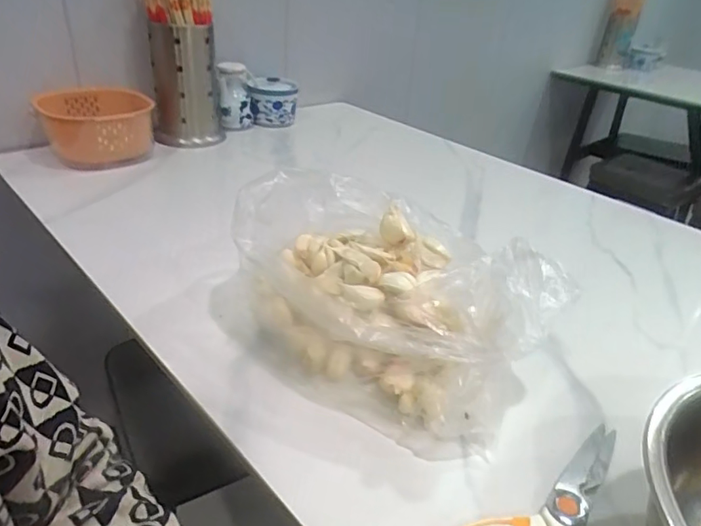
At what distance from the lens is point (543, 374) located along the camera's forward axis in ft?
1.40

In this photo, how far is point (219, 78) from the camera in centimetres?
82.0

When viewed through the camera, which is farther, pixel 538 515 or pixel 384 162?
pixel 384 162

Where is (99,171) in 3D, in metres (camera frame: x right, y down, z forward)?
(-0.354, -0.129, 0.712)

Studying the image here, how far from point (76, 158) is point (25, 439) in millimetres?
562

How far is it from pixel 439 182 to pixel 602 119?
3.332 ft

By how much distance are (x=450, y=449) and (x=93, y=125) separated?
0.61 metres

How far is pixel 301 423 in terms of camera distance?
1.214 ft

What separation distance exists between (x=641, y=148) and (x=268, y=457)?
5.440ft

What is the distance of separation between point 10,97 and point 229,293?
0.47 m

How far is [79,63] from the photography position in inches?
29.50

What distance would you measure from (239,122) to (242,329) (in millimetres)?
527

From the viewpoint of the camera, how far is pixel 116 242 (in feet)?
1.81

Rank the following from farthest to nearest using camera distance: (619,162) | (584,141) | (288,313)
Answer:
(584,141) → (619,162) → (288,313)

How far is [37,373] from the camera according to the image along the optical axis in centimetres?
28.2

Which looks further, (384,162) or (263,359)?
(384,162)

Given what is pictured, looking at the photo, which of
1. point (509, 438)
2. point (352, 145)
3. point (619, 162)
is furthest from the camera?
point (619, 162)

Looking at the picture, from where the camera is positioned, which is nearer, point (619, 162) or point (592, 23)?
point (592, 23)

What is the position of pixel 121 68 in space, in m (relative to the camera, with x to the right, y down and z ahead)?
(-0.360, -0.306, 0.796)

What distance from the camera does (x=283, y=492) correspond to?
12.50 inches

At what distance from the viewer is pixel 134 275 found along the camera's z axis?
496 millimetres

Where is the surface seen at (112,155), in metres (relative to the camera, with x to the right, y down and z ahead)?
(-0.333, -0.151, 0.708)

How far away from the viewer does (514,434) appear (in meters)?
0.37
